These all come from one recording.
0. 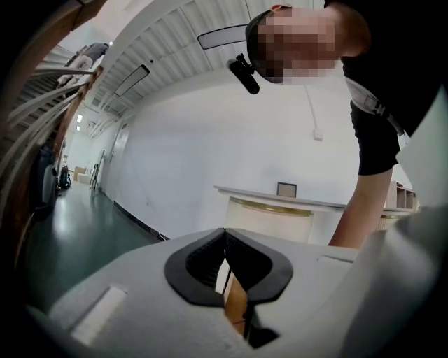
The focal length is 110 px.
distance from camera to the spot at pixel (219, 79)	4.3 feet
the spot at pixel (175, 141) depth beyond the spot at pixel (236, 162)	1.0 feet
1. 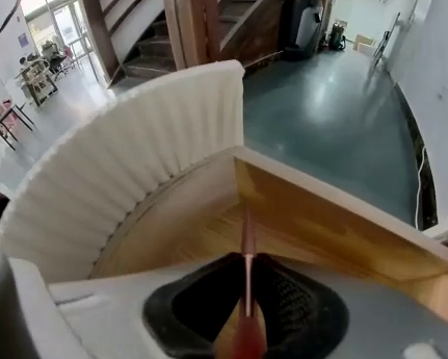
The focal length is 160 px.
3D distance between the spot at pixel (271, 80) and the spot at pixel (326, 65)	3.8 feet
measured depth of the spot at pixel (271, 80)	3.8 feet
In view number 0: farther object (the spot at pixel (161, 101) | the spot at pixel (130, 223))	the spot at pixel (161, 101)
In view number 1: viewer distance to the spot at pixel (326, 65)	4.8 feet
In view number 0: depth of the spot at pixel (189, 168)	3.7 feet
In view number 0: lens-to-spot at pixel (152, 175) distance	4.4 feet
